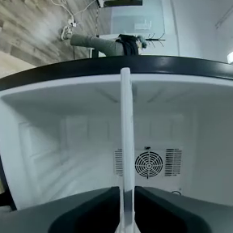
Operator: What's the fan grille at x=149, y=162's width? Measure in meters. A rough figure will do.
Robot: 0.08m
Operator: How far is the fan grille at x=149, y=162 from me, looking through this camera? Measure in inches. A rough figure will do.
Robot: 14in
